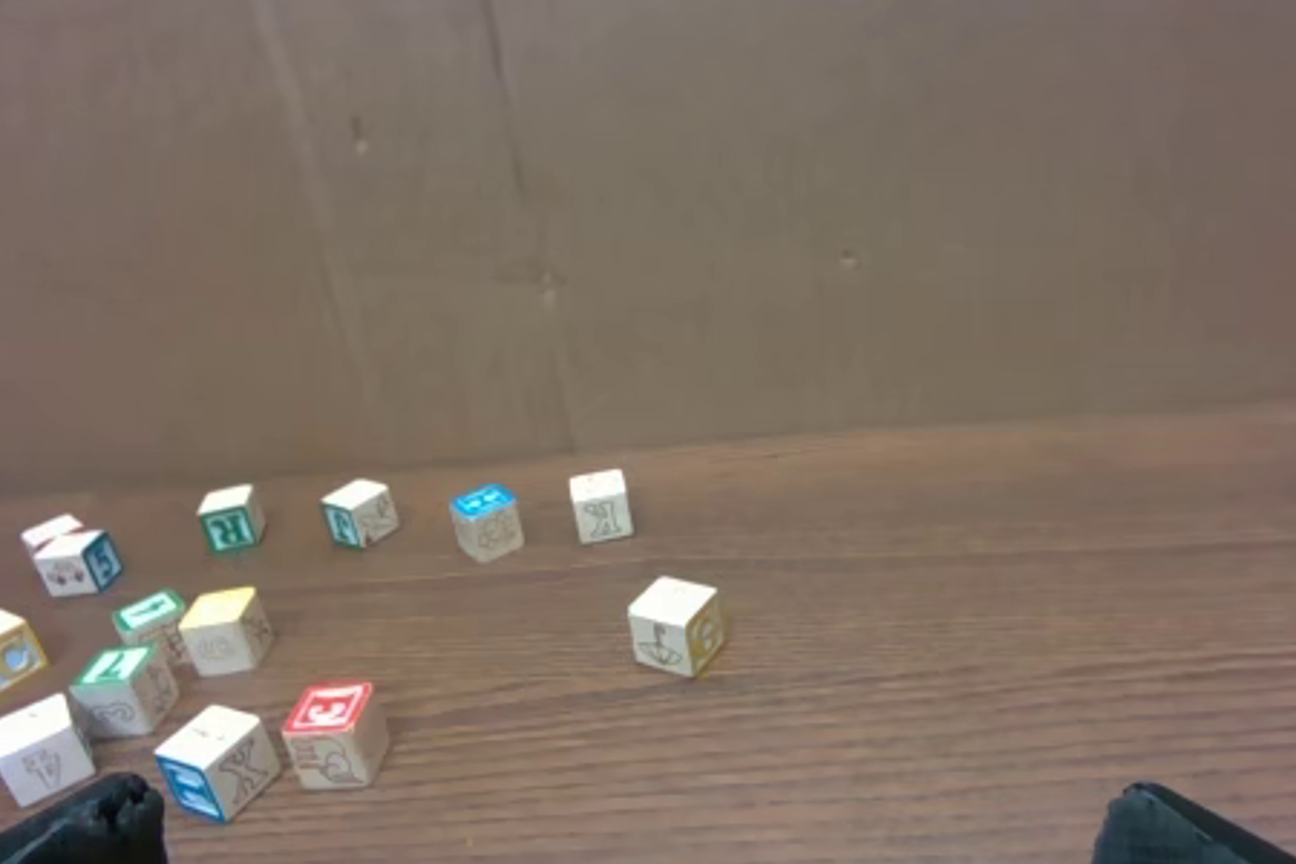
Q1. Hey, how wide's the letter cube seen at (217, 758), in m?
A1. I'd estimate 0.042 m.

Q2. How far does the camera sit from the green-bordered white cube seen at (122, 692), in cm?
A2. 41.8 cm or so.

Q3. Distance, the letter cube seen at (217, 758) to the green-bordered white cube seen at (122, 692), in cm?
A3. About 9.2 cm apart.

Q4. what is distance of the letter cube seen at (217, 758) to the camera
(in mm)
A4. 360 mm from the camera.

